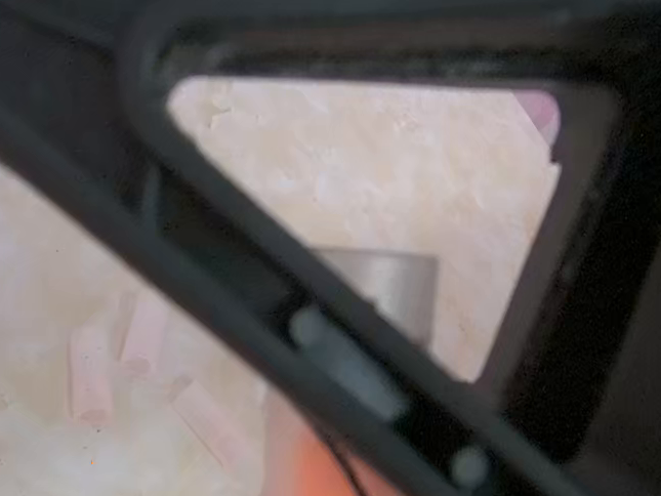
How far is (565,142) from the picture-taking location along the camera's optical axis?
0.089 m

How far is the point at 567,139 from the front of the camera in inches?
3.50

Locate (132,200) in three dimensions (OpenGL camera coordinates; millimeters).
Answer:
(-15, 3, -53)

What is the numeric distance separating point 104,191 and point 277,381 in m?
0.018

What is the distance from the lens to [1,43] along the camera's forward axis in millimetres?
52

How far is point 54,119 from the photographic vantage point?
0.171 ft

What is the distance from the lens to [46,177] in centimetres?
5.1

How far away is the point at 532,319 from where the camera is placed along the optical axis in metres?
0.080

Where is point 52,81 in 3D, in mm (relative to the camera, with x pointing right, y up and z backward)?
(-20, 11, -52)

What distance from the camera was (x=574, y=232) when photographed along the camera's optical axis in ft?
0.262

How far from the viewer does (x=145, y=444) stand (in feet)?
0.915

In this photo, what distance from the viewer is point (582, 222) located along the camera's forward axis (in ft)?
0.261

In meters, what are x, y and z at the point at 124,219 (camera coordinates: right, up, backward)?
(-0.015, 0.002, -0.051)
